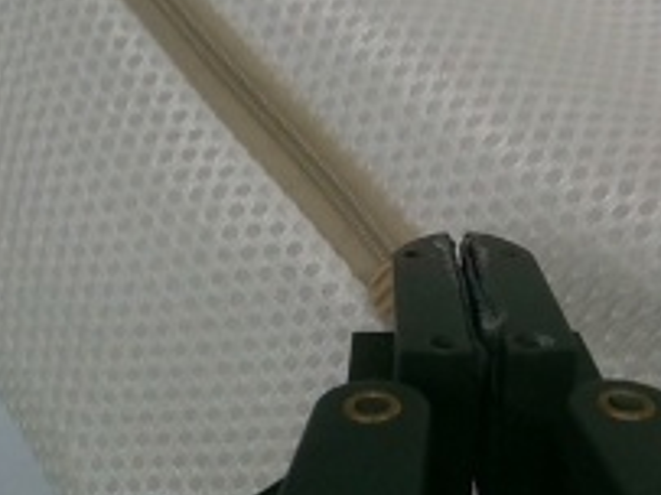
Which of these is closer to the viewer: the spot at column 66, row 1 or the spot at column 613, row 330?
spot at column 613, row 330
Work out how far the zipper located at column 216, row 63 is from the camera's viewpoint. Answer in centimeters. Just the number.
13.6
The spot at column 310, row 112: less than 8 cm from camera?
No
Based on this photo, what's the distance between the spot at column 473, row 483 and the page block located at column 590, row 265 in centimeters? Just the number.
No page block visible
